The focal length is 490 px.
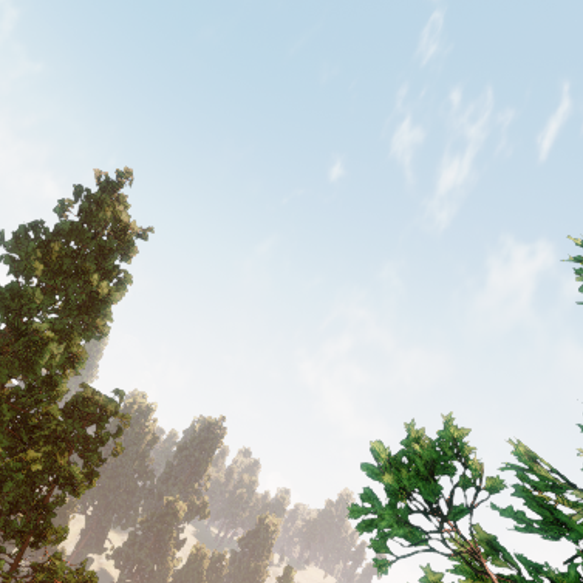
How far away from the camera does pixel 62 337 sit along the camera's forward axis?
3083 cm

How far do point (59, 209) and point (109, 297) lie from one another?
8013 millimetres

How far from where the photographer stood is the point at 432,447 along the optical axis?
134 inches

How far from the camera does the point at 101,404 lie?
33494mm

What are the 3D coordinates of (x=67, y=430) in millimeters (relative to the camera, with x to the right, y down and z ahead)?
(-15127, 9415, 30799)

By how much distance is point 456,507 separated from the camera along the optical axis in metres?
3.13

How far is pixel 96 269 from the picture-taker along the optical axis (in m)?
33.8

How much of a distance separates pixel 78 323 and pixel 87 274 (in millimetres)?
7527

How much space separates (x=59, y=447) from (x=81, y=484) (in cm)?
282

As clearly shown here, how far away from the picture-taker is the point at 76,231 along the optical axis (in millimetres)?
33695

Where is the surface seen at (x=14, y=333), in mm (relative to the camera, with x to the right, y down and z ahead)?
(-17369, 2695, 28673)

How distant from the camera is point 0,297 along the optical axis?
29029 mm

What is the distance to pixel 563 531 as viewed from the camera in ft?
15.0

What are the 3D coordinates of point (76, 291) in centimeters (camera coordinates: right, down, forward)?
(-1450, 12, 3141)

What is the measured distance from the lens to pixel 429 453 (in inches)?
135
